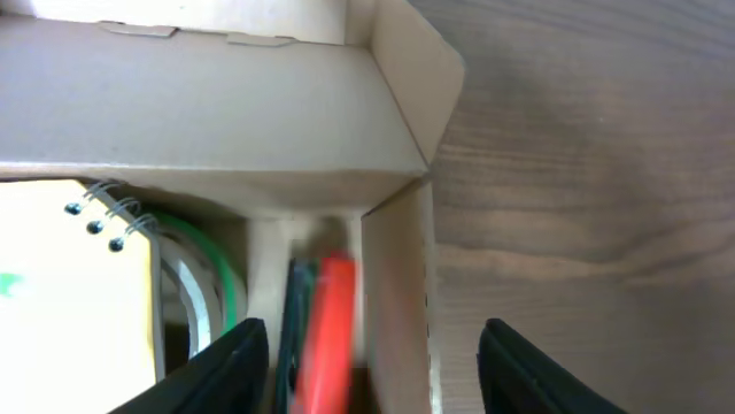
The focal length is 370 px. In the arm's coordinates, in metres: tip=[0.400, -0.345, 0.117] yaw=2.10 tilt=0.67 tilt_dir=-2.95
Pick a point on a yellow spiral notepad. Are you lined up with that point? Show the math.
Yellow spiral notepad: pixel (57, 286)
Where the gripper would land, going straight down: (319, 307)
Error right in the picture ≈ -0.084 m
Error up in the picture ≈ 0.011 m
Picture right, in the arm's axes = (cos(yaw), sin(yaw)) = (cos(2.10), sin(2.10)) = (-0.505, 0.863)
Picture up, in the arm's axes = (-sin(yaw), cos(yaw)) = (-0.863, -0.505)
Move = error right · picture right + error up · picture up = -0.084 · (-0.505, 0.863) + 0.011 · (-0.863, -0.505) = (0.033, -0.078) m
New position = tip + move = (0.400, -0.345) + (0.033, -0.078) = (0.433, -0.423) m
Length of the move = √(0.033² + (-0.078)²) = 0.085 m
Lined up (within 0.02 m)? 0.085 ≥ 0.02, so no
